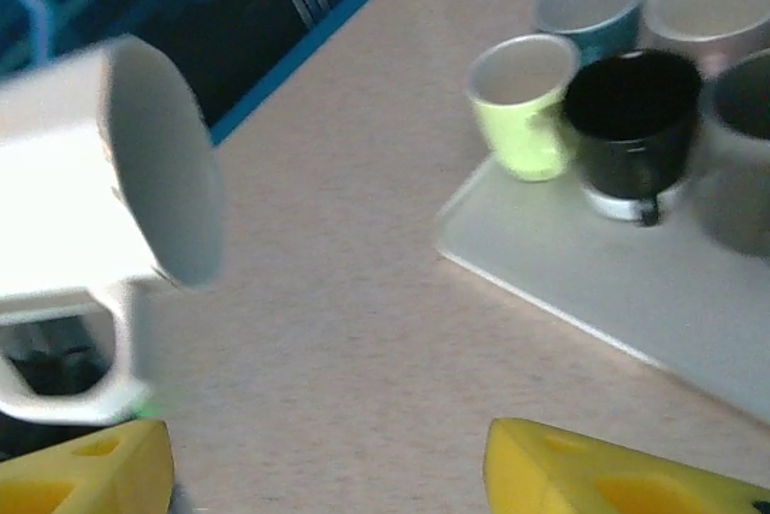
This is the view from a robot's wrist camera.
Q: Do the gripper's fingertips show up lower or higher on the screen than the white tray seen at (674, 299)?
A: Lower.
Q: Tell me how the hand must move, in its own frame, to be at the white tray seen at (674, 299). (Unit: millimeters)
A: Right by 243 mm, down by 132 mm, forward by 256 mm.
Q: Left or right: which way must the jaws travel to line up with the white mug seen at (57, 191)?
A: Left.
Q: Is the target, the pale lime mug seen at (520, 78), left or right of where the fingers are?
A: Right.
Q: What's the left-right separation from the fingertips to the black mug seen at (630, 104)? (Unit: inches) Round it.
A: Right by 9 in.
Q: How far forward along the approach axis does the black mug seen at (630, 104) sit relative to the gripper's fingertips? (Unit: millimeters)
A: 339 mm.
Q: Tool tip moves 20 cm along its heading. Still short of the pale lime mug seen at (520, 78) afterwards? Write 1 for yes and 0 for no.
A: 1
